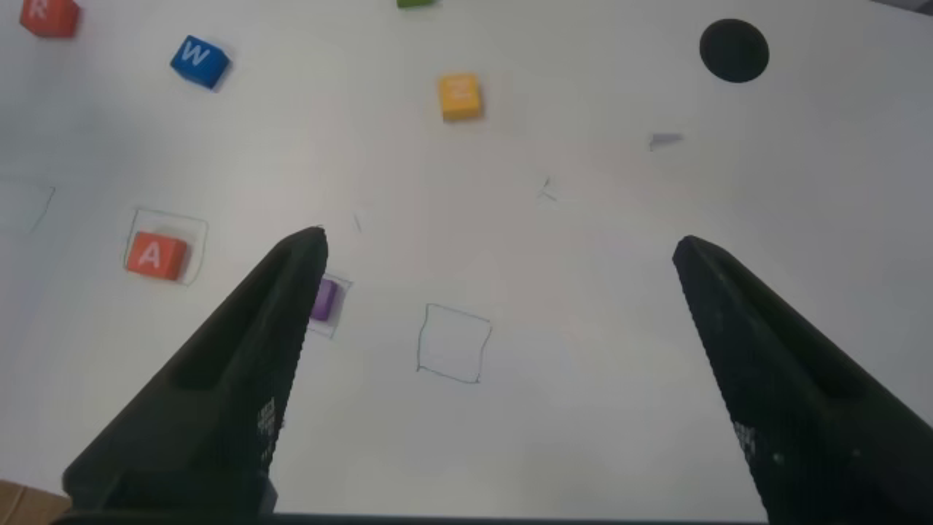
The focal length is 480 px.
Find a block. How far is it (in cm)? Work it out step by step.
Pixel: (198, 63)
Opposite edges: (190, 79), (211, 44)
Size in pixels = √((211 − 190)² + (79 − 44)²) = 41 px
Actual size ≈ 3.2 cm
Distance = focal length × actual size ÷ size in pixels = 480 × 3.2 ÷ 41 = 37.5 cm
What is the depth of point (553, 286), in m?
0.357
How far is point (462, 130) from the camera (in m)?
0.374
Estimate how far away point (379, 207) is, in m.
0.362
